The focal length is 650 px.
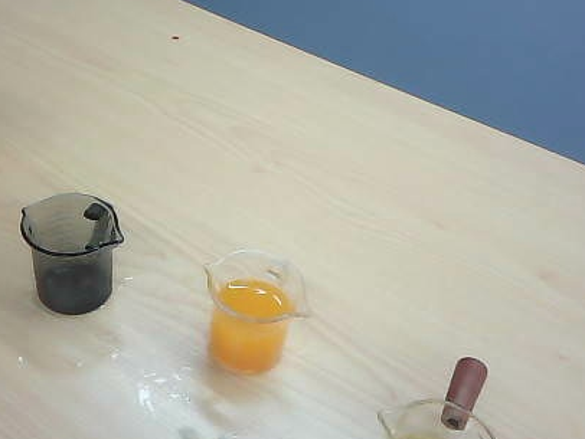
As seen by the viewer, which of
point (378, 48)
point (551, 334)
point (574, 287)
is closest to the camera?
point (551, 334)

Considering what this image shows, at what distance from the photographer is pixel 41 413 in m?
0.380

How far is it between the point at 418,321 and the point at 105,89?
378 mm

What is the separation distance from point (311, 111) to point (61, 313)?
0.345 m

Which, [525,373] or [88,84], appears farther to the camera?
[88,84]

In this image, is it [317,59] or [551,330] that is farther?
[317,59]

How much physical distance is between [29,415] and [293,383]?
160 millimetres

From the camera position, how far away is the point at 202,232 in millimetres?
515

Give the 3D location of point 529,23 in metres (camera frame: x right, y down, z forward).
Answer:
(0.482, -0.400, 1.352)

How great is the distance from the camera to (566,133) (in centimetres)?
141.9

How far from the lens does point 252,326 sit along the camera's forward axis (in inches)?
15.40

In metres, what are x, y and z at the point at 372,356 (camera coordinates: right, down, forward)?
(0.055, 0.094, 0.453)

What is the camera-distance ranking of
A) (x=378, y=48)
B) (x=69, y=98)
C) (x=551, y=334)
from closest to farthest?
(x=551, y=334), (x=69, y=98), (x=378, y=48)

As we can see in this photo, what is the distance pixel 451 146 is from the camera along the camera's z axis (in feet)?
2.195

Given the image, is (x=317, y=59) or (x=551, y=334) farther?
(x=317, y=59)

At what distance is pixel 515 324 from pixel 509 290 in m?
0.036

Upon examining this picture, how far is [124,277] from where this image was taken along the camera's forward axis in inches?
18.40

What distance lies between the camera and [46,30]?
0.706 meters

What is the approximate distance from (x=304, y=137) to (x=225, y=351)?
0.929 ft

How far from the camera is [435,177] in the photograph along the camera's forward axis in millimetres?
623

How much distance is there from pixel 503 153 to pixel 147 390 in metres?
0.443

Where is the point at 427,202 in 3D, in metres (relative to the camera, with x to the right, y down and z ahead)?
(0.121, -0.016, 0.592)

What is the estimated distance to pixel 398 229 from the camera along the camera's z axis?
55.8cm
